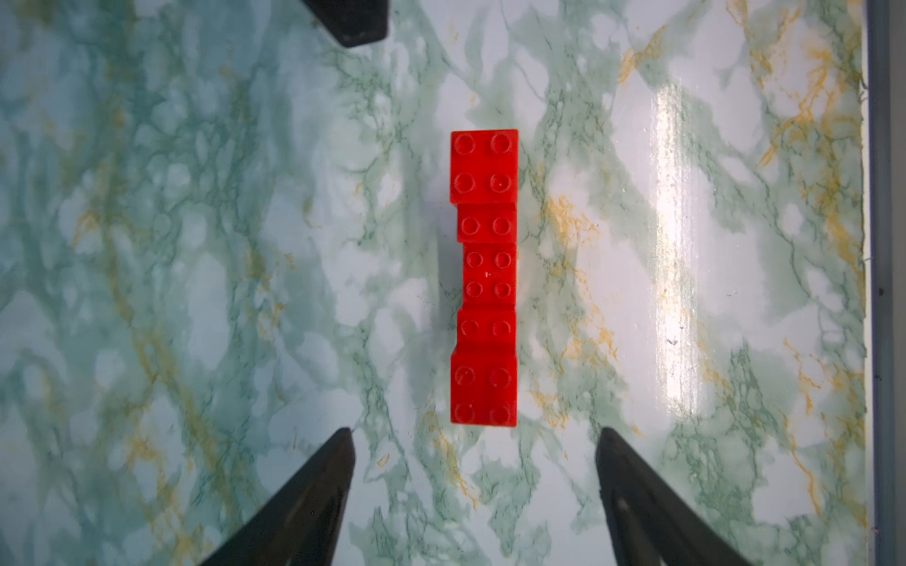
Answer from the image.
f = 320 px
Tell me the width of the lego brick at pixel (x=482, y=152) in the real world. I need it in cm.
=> In reality, the lego brick at pixel (x=482, y=152) is 3.0 centimeters wide.
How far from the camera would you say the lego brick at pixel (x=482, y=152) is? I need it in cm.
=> From where the picture was taken, the lego brick at pixel (x=482, y=152) is about 14.2 centimeters away.
